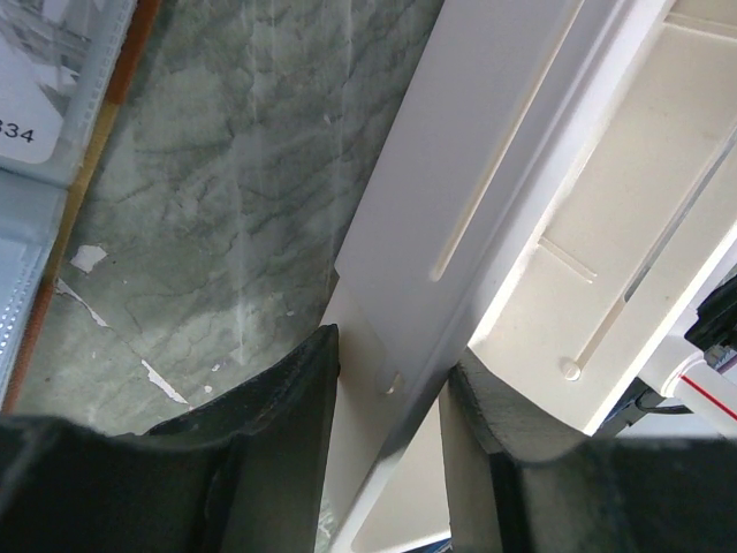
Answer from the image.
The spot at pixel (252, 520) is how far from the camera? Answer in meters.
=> The depth is 0.067 m.
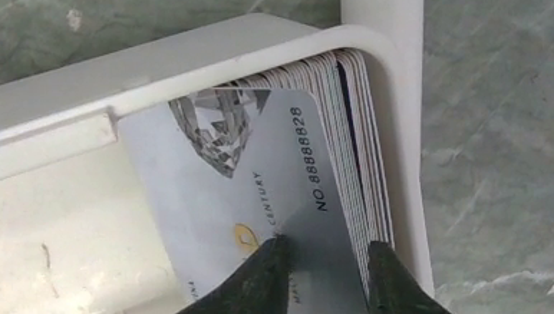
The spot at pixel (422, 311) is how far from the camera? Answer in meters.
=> The depth is 0.094 m.
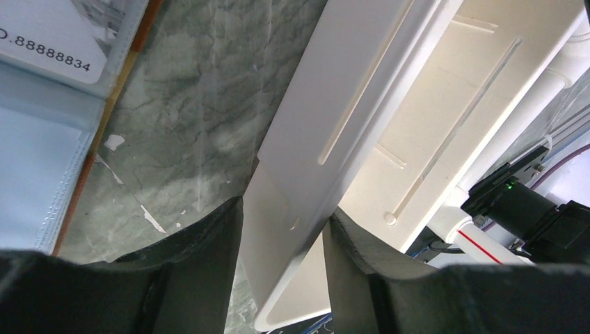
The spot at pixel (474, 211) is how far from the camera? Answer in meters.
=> The depth is 0.408 m.
